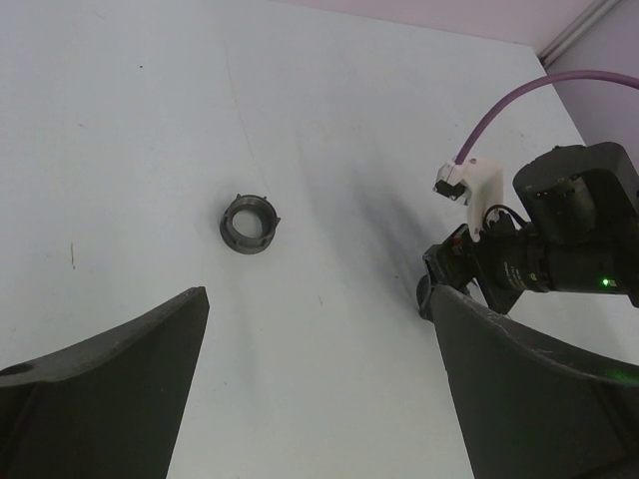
[request] When you look at this photo, can you tell me which of the two, the point at 297,45 or the point at 544,169, is positioned farther away from the camera that took it?
[reply] The farther one is the point at 297,45.
[request] At what distance from the camera does the point at 346,346 appear?
[reply] Somewhere near 407 mm.
[request] Which of the point at 384,269 and the point at 429,251 is at the greater distance from the camera?
[reply] The point at 384,269 lies farther out.
[request] please estimate depth for the point at 500,196
[reply] The depth is 371 mm.
